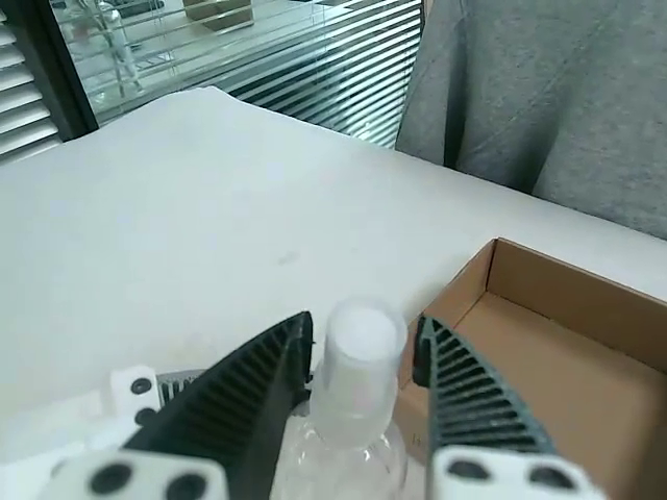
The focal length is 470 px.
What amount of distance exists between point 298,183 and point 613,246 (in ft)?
1.036

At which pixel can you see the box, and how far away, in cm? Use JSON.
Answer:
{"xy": [584, 303], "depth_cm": 33.0}

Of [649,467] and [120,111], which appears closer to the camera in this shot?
[649,467]

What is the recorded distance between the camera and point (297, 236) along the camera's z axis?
1.467 ft

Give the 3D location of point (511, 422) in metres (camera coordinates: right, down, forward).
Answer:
(0.032, 0.032, 0.089)

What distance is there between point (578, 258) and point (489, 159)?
163 millimetres

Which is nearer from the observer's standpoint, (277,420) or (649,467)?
(277,420)

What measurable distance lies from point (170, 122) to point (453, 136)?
374 mm

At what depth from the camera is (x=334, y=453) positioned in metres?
0.145

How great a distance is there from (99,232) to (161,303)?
0.130 m

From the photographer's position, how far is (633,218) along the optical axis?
1.452ft

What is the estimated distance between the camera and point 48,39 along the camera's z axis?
23.69 inches

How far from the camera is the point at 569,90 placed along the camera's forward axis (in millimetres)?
437

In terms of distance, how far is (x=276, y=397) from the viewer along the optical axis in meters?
0.106

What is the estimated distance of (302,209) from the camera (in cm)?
47.9

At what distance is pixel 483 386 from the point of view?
0.099 metres

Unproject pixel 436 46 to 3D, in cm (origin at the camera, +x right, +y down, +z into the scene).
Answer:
(10.1, -21.9, 50.7)
